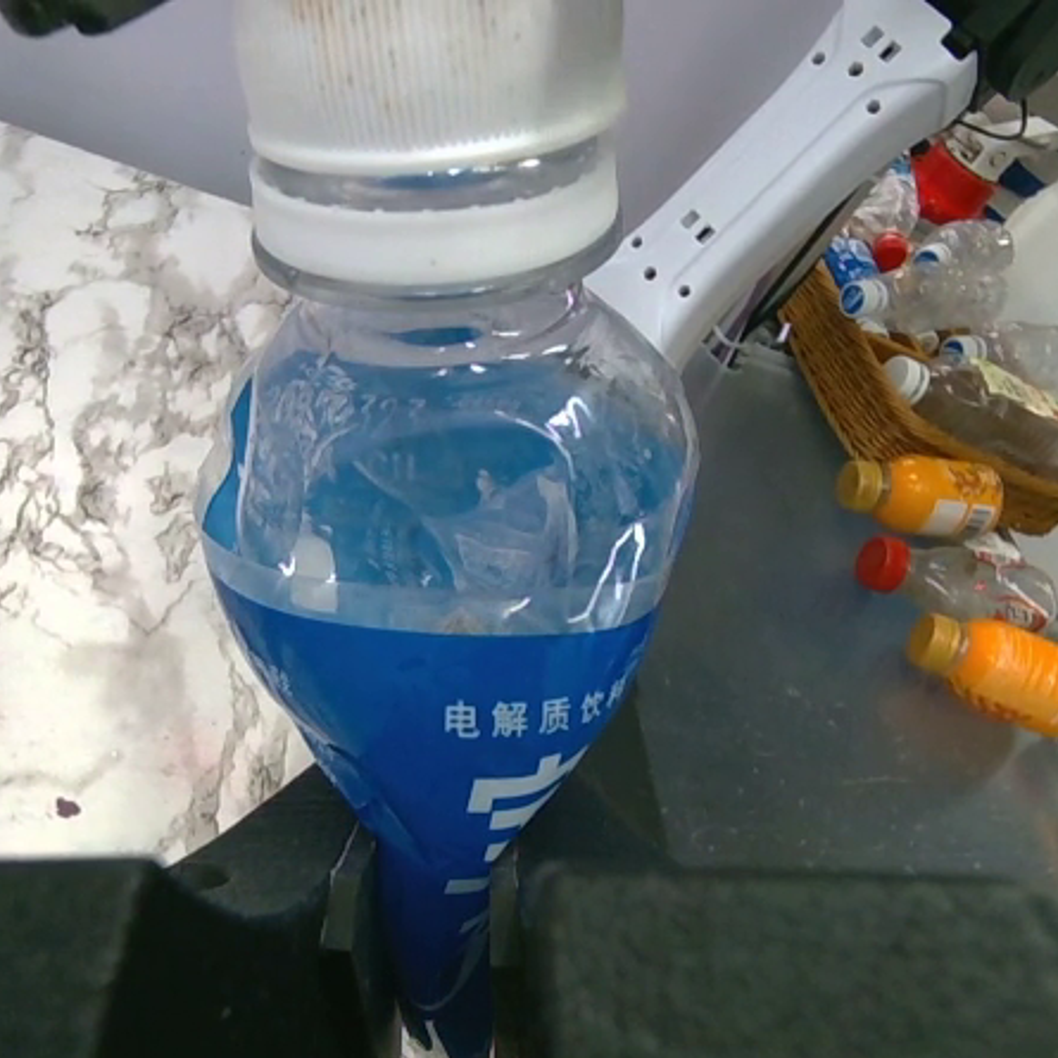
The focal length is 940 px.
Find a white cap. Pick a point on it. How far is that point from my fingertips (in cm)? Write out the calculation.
Where the fingertips would meet: at (457, 700), depth ≈ 14.9 cm
White cap: at (362, 89), depth ≈ 6.4 cm
Ahead = object depth − fingertip depth = 6.4 − 14.9 = -8.5 cm
Right of the fingertips ≈ -0.3 cm
Down from the fingertips ≈ -5.3 cm
Straight-line distance = √(ahead² + right² + down²) = √((-8.5)² + (-0.3)² + (-5.3)²) = 10.0 cm
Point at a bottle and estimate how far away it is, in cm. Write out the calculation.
Location: (1023, 678)
Opposite edges: (986, 712), (1017, 629)
Size in the image = √((1017 − 986)² + (712 − 629)²) = 89 px
Physical size ≈ 6.1 cm
Depth = focal length × physical size ÷ size in the image = 940 × 6.1 ÷ 89 = 64.4 cm
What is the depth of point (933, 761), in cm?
62.0
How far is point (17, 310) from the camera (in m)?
0.503
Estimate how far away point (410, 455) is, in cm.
7.7
